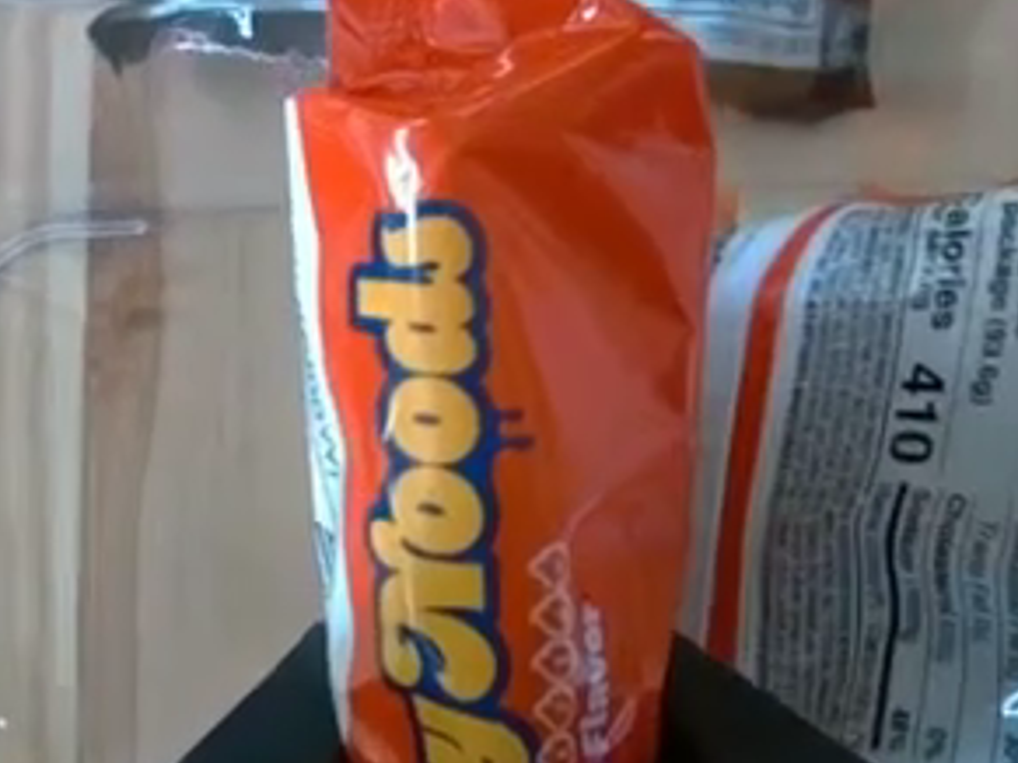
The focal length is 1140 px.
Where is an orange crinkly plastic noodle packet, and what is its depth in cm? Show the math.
Pixel: (502, 516)
Edges: (316, 507), (683, 507)
Span in the image = 683 - 316 = 367 px
True span ≈ 2.5 cm
Depth = focal length * true span / span in the image = 1140 * 2.5 / 367 = 7.8 cm
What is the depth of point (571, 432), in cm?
7.4
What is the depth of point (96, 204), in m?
0.23
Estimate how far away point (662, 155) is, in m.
0.07
